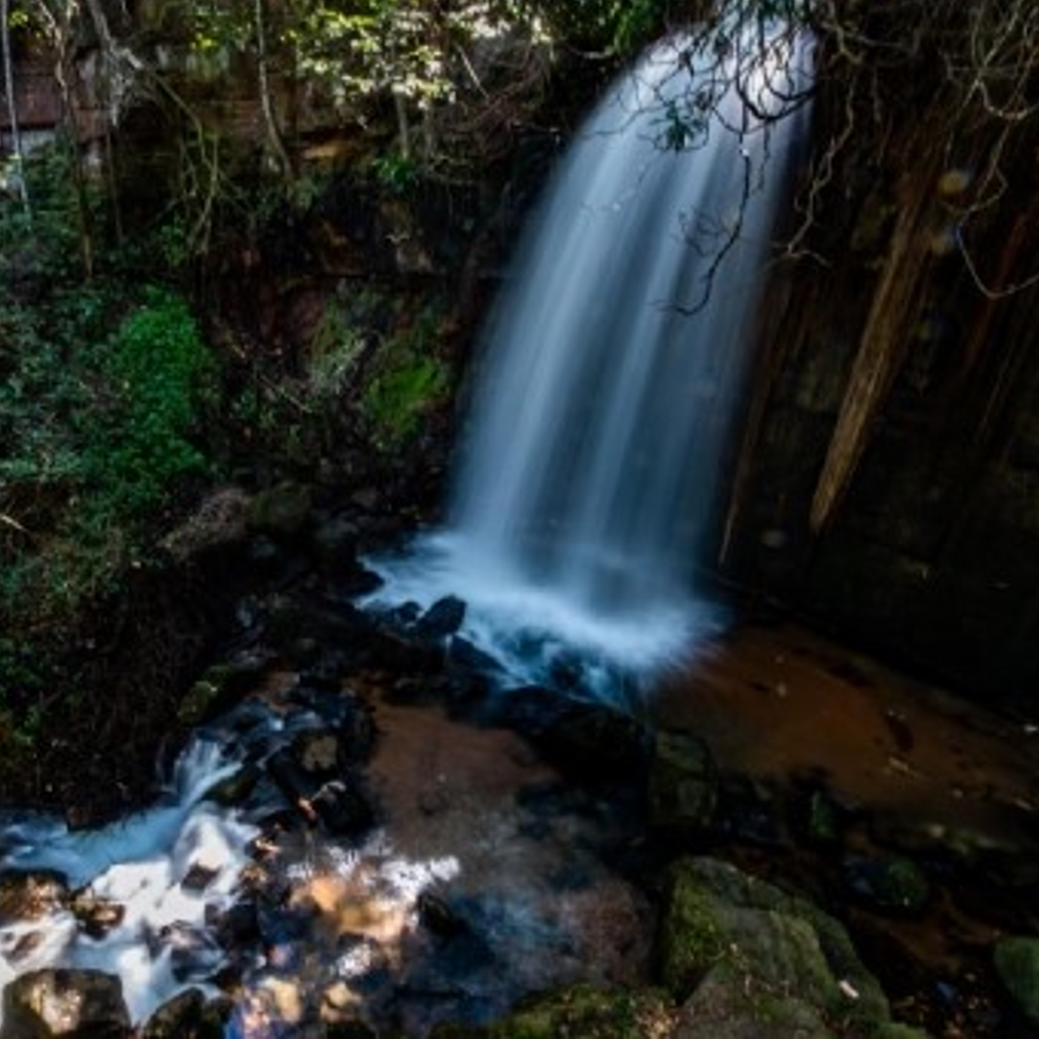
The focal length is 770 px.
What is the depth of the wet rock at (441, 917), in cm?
390.0
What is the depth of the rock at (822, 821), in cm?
459.4
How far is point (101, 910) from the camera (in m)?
4.047
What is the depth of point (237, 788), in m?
4.723
